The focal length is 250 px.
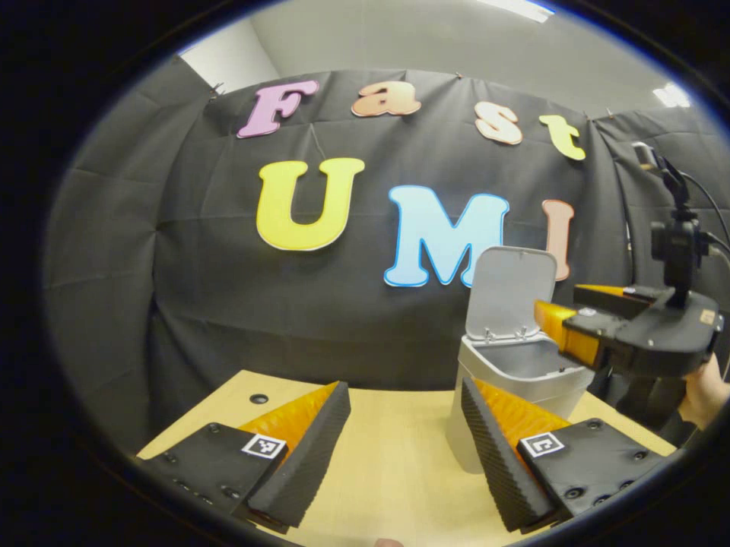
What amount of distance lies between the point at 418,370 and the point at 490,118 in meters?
1.09

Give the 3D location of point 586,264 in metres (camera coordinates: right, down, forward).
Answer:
(0.868, -0.050, 0.668)

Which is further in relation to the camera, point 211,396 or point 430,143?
point 430,143

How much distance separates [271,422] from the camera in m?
0.09

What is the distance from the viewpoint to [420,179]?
0.70 m

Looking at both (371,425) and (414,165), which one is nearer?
(371,425)

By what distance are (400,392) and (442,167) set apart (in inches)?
33.22

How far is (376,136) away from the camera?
2.316ft

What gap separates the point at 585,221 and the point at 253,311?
131.7cm

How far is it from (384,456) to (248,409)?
40.2cm

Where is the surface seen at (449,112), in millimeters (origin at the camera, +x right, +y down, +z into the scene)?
(283, -689, 681)

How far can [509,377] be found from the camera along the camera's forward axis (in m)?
0.26

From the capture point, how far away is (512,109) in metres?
0.66

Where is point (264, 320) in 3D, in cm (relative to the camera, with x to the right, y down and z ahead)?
(-34.1, 17.2, 75.4)

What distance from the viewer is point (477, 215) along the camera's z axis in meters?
0.69

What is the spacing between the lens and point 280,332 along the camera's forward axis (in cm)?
75.2

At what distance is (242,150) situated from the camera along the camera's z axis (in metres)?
0.73

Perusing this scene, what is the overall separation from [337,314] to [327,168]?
0.53 meters

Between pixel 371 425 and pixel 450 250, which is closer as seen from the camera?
pixel 371 425

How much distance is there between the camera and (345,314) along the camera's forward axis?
2.406 ft

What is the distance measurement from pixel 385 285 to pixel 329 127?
0.66 m
